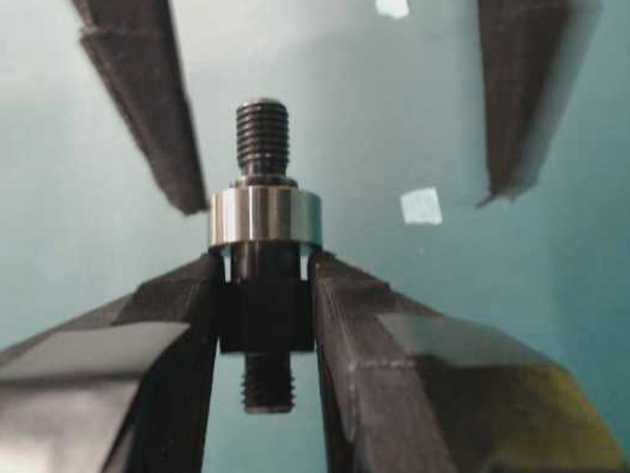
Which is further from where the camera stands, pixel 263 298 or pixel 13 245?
pixel 13 245

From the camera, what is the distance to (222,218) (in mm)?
155

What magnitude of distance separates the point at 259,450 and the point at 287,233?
7.8cm

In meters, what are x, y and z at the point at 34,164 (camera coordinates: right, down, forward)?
(-0.090, -0.023, 0.249)

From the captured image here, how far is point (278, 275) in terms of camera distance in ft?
0.500

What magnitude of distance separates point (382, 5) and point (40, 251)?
0.125m

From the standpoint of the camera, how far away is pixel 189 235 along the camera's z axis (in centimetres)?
23.3

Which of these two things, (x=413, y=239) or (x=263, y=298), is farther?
(x=413, y=239)

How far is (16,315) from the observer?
0.740 ft

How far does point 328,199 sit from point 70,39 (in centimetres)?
11.5

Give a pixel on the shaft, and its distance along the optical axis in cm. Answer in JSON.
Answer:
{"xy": [263, 134], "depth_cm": 15.7}

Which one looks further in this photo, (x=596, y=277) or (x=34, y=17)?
(x=34, y=17)

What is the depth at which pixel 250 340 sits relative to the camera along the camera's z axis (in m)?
0.149

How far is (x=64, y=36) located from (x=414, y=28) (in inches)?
4.81

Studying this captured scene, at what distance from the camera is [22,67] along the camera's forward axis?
0.266 m

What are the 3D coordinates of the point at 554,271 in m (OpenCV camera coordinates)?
(0.060, 0.009, 0.199)

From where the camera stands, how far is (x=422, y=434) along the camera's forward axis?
0.235 feet

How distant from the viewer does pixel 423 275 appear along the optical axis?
8.19 inches
